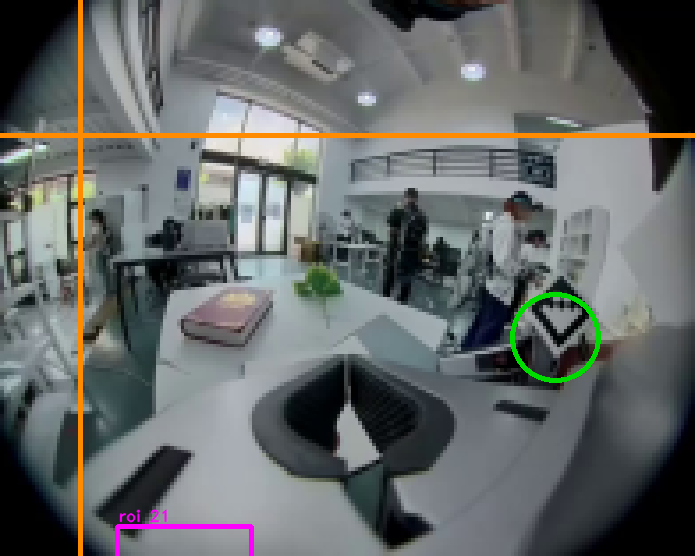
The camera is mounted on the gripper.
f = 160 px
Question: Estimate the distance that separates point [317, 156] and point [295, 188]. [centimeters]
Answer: roughly 144 centimeters

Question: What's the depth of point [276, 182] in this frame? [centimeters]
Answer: roughly 418 centimeters

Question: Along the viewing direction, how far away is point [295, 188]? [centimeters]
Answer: roughly 458 centimeters

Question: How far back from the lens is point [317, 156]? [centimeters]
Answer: roughly 473 centimeters

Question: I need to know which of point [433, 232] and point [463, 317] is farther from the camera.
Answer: point [433, 232]

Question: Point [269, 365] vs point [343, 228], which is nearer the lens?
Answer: point [269, 365]

